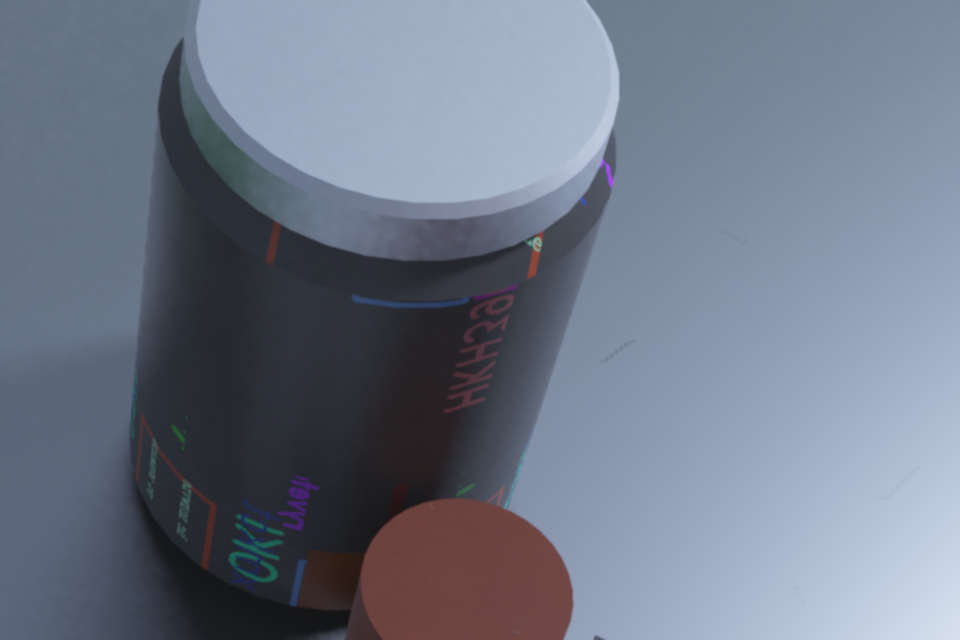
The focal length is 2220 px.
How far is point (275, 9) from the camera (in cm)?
40.2
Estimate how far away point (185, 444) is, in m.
0.446
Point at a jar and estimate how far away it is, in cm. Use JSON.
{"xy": [358, 269], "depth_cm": 38.9}
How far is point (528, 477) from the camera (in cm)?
50.8
